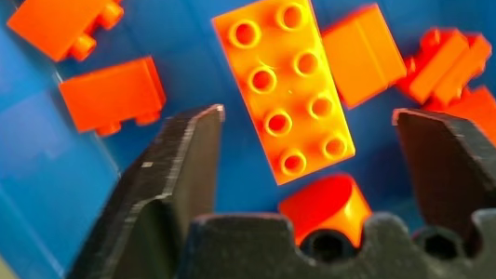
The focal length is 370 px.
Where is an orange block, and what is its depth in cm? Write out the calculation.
Pixel: (271, 40)
Edge pixels: (258, 2), (322, 167)
Span in the image = sqrt((322 - 258)^2 + (167 - 2)^2) = 177 px
Actual span ≈ 5.6 cm
Depth = focal length * actual span / span in the image = 370 * 5.6 / 177 = 11.7 cm
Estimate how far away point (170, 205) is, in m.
0.06
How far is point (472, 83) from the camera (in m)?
0.18
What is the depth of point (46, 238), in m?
0.10
